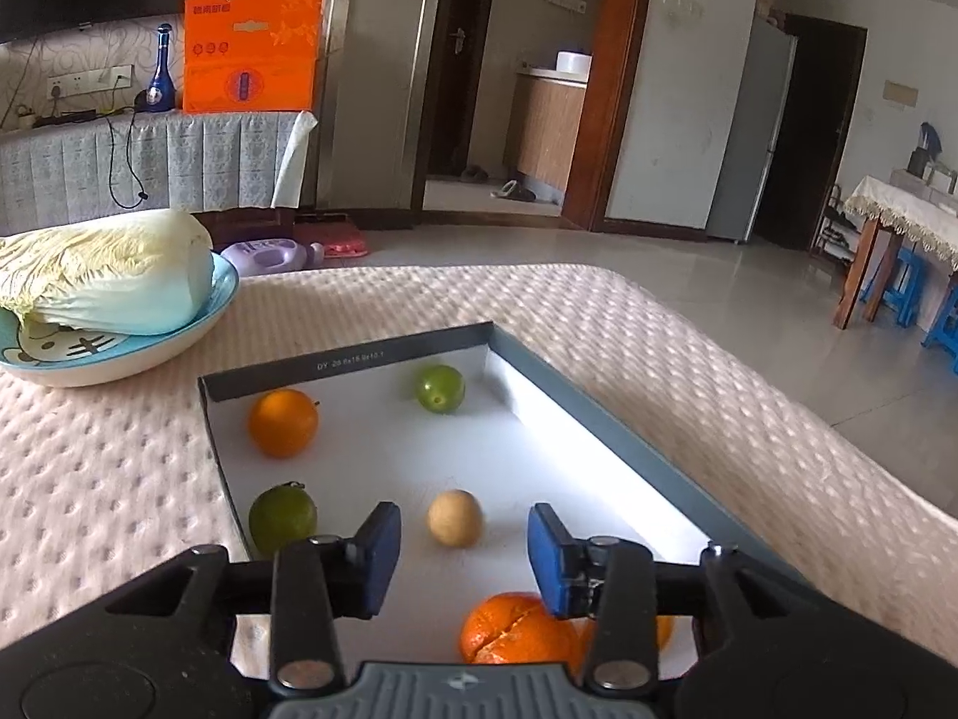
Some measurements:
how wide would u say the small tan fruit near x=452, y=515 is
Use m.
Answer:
About 0.023 m across.
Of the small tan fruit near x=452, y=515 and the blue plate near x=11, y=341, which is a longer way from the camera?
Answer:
The blue plate, by depth.
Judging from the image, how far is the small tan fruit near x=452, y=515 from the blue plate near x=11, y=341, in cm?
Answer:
That's roughly 32.8 cm.
